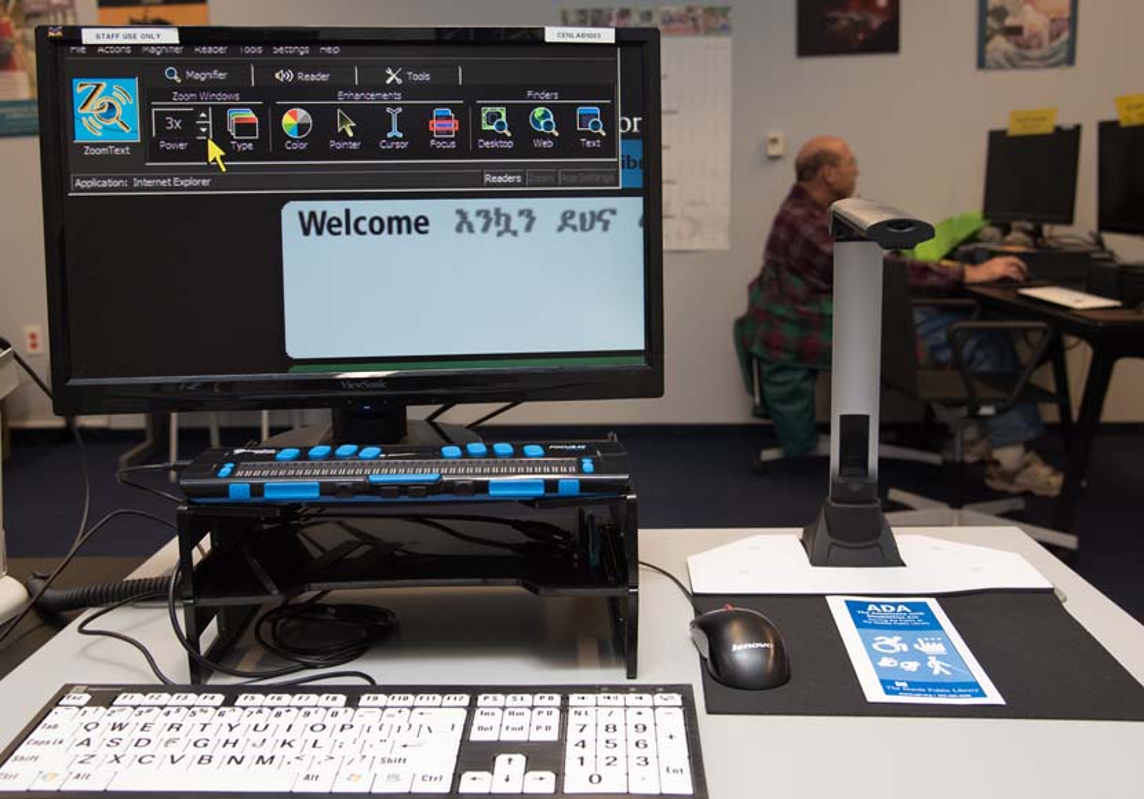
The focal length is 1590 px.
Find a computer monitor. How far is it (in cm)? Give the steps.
Location: (352, 215)
Edges: (48, 215), (660, 215)
Apparent size = 660 - 48 = 612 px
Actual size ≈ 49.2 cm
Depth = focal length × actual size / apparent size = 1590 × 49.2 / 612 = 127.8 cm
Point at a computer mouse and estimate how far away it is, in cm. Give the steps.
Location: (742, 648)
Edges: (693, 619), (789, 678)
Apparent size = √((789 - 693)² + (678 - 619)²) = 113 px
Actual size ≈ 8.2 cm
Depth = focal length × actual size / apparent size = 1590 × 8.2 / 113 = 115.4 cm
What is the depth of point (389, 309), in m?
1.283
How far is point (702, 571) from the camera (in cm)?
134.2
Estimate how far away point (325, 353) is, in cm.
128.1
